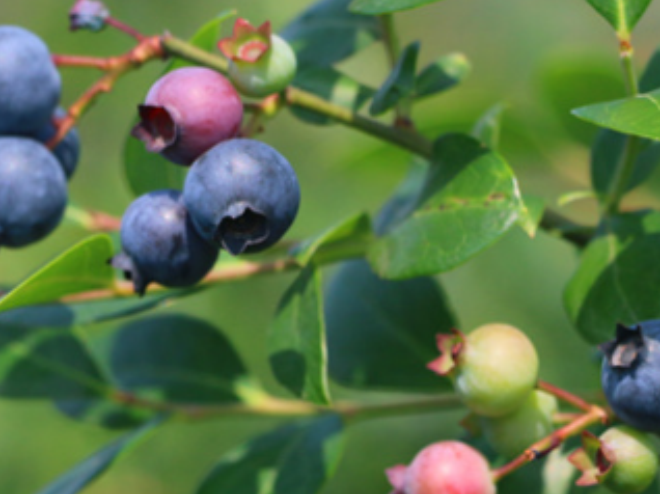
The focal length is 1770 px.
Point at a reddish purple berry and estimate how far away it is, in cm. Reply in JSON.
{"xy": [189, 115], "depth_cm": 20.8}
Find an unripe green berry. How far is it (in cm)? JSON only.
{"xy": [497, 370], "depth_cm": 20.5}
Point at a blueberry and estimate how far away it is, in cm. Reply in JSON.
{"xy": [9, 194], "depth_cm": 22.4}
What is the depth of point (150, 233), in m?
0.211
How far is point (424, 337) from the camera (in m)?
0.263
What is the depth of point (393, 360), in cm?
26.6
